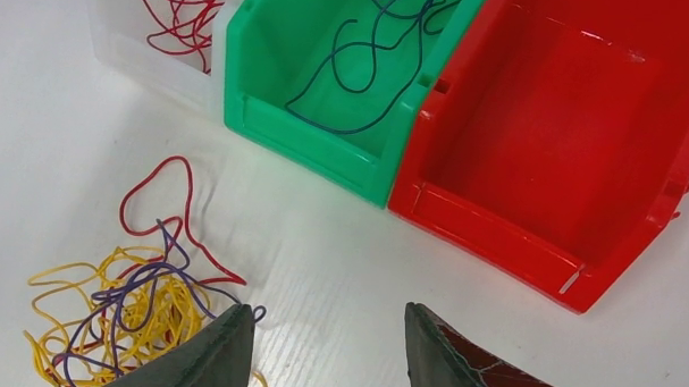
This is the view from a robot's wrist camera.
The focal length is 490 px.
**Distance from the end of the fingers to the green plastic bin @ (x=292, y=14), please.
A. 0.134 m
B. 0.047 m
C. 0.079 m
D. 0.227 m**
D. 0.227 m

